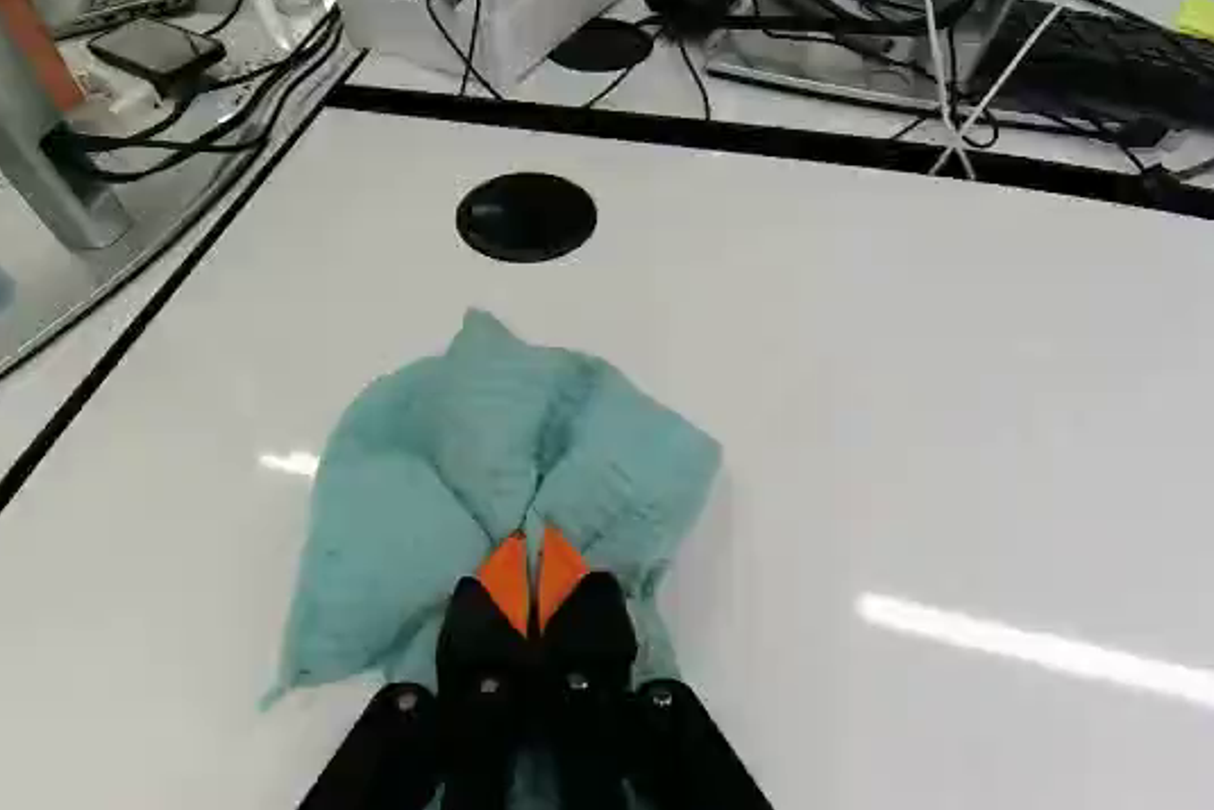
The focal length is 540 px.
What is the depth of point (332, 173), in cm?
36.2
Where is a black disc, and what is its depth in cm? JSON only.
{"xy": [520, 218], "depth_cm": 33.2}
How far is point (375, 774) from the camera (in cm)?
10.6
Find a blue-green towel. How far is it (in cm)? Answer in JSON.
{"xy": [500, 434], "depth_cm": 21.9}
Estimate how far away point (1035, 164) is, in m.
0.343
